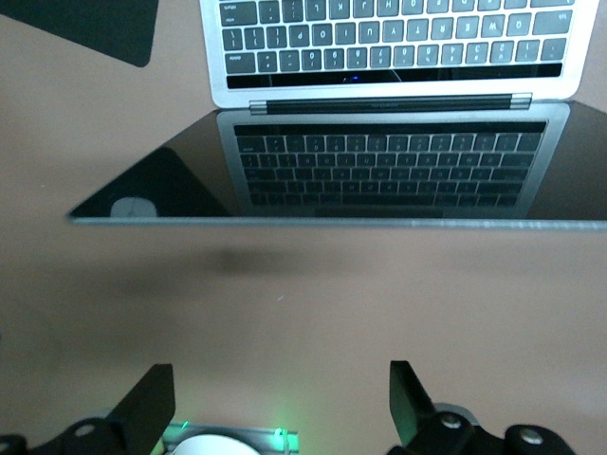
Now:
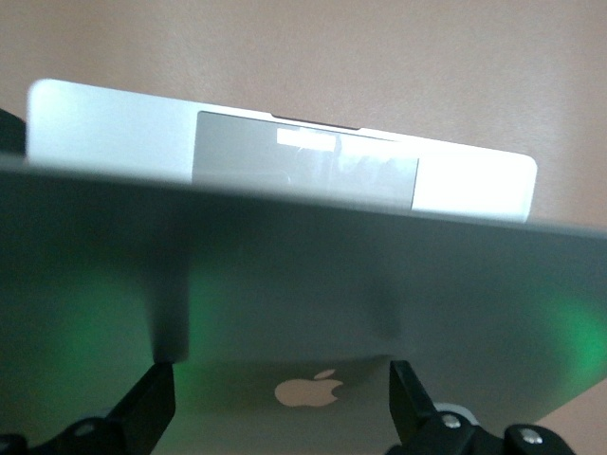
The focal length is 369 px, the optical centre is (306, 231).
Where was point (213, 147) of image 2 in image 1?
out of view
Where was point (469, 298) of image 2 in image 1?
out of view
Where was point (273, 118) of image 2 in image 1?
out of view
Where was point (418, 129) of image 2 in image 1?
out of view
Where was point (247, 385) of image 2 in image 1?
out of view
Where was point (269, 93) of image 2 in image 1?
out of view
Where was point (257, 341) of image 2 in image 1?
out of view
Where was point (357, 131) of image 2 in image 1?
out of view
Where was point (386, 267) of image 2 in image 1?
out of view
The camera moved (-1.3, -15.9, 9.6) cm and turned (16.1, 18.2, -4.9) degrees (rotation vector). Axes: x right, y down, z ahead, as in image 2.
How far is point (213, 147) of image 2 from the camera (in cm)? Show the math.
Same point in image 1: out of view, so can't triangulate
Depth by eye ≈ 20.9 cm
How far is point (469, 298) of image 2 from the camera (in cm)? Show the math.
Same point in image 1: out of view, so can't triangulate
Depth by eye ≈ 13.5 cm
